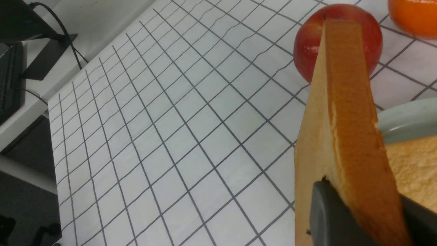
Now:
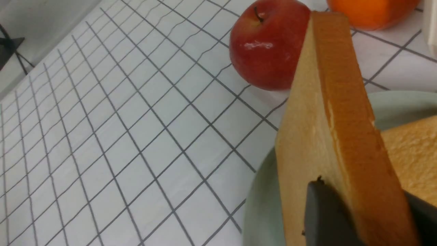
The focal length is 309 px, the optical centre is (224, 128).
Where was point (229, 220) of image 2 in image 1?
[289, 208]
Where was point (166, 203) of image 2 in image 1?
[226, 190]
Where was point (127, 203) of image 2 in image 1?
[188, 188]
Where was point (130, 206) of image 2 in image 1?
[191, 191]
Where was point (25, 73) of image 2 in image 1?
[79, 66]
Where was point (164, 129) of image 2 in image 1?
[221, 123]
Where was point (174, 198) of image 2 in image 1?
[234, 186]
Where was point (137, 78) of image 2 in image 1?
[193, 76]
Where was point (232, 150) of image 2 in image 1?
[290, 145]
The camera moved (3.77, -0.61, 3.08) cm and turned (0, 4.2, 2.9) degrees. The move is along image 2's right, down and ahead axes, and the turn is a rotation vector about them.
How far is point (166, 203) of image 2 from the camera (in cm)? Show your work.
In image 1: (226, 190)
Lens distortion: small
With the camera's turn undone = (226, 190) rotated by (0, -4.2, -2.9) degrees = (206, 191)
Parallax in x = 206 - 166 = 40 px
Pixels from centre = 206 - 224 = -18 px
Depth = (focal length · move right - pixels from centre · move ahead) / parallax = (309 · 3.77 - (-18) · 3.08) / 40 = (1164.93 - (-55.44)) / 40 = 1220.37 / 40 = 30.5 cm
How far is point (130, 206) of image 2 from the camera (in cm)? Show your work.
In image 1: (191, 191)
Lens distortion: small
With the camera's turn undone = (191, 191) rotated by (0, -4.2, -2.9) degrees = (171, 194)
Parallax in x = 171 - 130 = 41 px
Pixels from centre = 171 - 224 = -53 px
Depth = (focal length · move right - pixels from centre · move ahead) / parallax = (309 · 3.77 - (-53) · 3.08) / 41 = (1164.93 - (-163.24)) / 41 = 1328.17 / 41 = 32.4 cm
